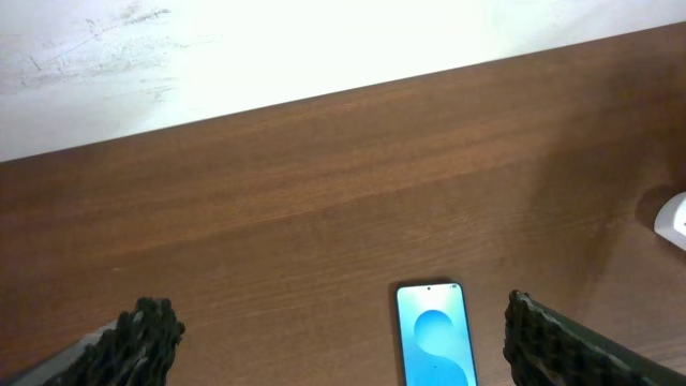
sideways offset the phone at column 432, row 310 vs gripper Relative to the jaws, the side-to-side position of the phone at column 432, row 310 is 0.097 m to the right.
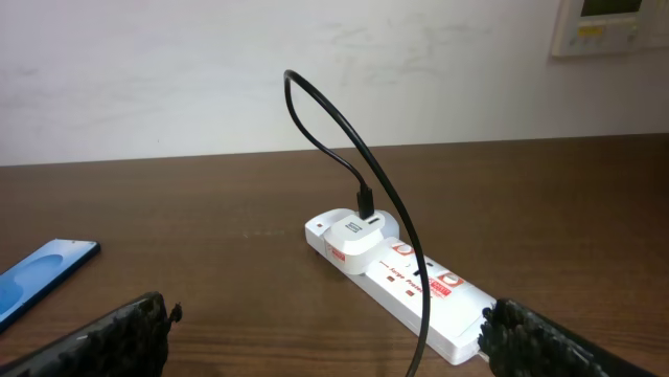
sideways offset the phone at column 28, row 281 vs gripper Relative to the jaws, the side-to-side position of the phone at column 28, row 281 is 0.322 m to the left.
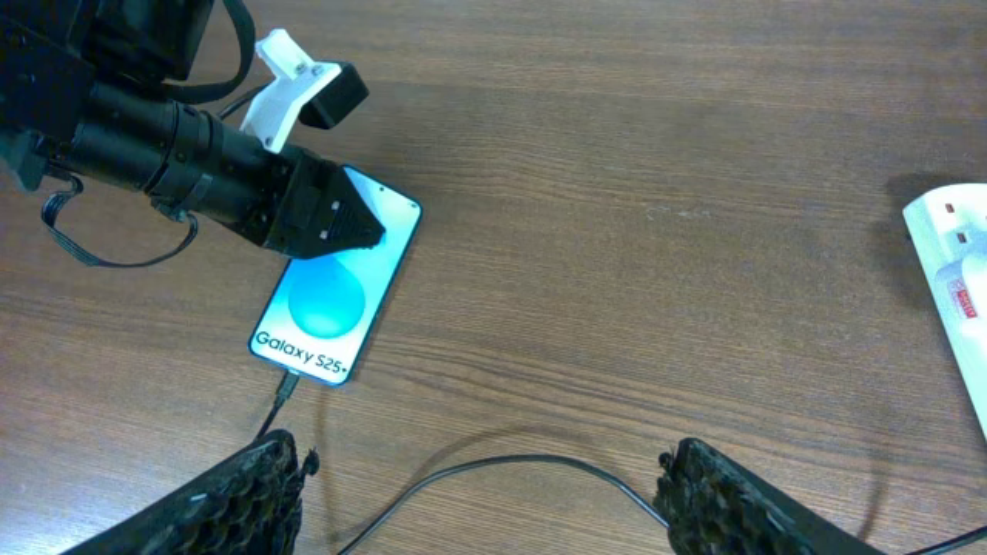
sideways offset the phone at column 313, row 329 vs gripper Relative to the jaws, the side-to-side position of the phone at column 313, row 329 is 0.131 m to the left.
